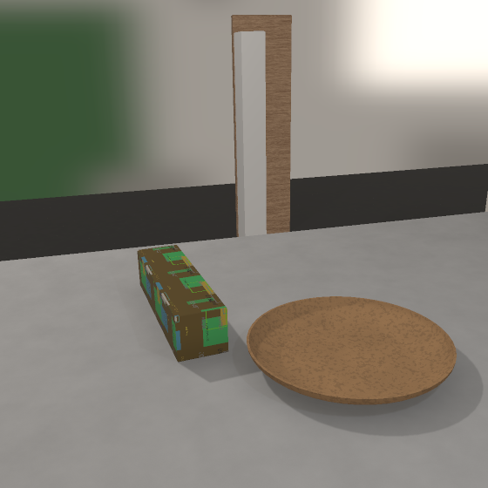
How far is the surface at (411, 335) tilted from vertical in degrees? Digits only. 69
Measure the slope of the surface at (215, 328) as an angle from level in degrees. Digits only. 90
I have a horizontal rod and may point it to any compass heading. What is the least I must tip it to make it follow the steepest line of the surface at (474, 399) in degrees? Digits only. 0
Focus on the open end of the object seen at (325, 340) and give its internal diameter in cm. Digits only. 22
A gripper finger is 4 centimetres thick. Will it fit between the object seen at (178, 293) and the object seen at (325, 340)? No
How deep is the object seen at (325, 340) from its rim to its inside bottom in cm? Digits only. 2
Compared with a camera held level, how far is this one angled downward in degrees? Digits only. 19
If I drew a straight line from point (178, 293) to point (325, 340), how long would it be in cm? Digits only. 18
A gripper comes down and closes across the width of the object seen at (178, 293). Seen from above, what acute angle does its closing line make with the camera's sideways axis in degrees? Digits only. 20
